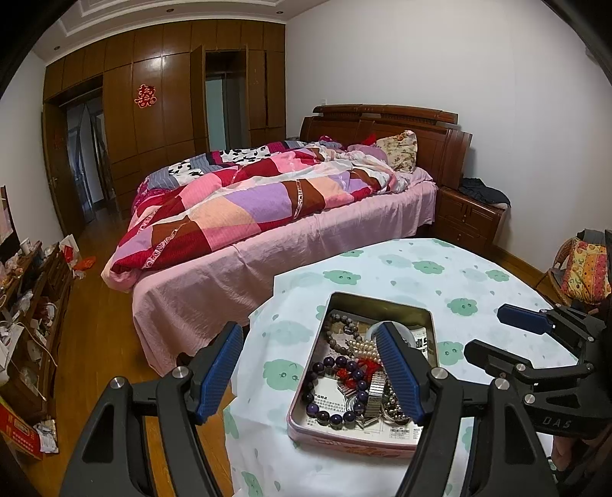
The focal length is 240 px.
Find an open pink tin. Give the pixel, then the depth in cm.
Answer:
(344, 442), 16.2 cm

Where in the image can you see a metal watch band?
[377,396]

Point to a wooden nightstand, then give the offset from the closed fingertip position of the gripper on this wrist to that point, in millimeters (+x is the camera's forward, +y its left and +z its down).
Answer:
(471, 218), offset (1230, -1149, -355)

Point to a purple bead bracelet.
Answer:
(333, 415)

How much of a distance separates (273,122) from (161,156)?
171.0 centimetres

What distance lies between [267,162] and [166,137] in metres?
2.21

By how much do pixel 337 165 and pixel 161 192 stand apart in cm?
111.9

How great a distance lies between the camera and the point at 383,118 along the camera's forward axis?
184.4 cm

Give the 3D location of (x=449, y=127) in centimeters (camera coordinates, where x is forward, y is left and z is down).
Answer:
(144.9, -116.6, -113.0)

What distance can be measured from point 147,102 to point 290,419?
3.35 m

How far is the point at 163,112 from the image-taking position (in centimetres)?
209.7

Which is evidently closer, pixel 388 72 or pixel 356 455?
pixel 356 455

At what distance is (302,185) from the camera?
41.58 inches

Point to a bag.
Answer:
[581, 268]

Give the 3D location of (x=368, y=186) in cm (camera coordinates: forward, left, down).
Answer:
(127.3, -34.3, -44.3)

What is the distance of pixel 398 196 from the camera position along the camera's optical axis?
4.347 ft

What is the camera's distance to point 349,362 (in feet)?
0.84

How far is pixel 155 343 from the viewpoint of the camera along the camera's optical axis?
67.5 centimetres

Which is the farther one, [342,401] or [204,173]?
[204,173]

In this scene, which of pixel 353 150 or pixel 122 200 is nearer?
pixel 353 150

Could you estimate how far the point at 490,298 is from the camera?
361 mm

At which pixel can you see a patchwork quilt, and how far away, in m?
(268, 199), 0.921 m

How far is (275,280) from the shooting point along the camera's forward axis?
0.46m
